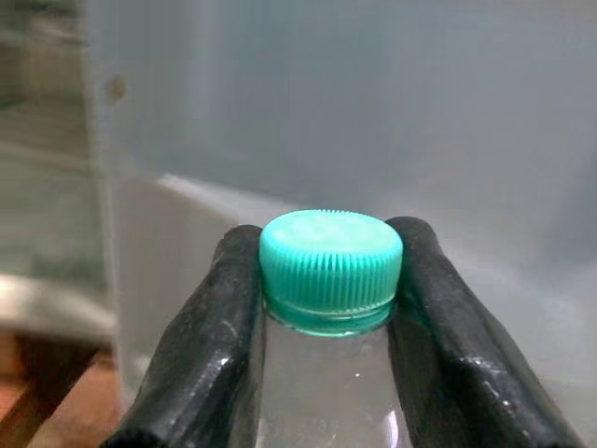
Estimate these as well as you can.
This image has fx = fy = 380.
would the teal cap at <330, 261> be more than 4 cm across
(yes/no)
no
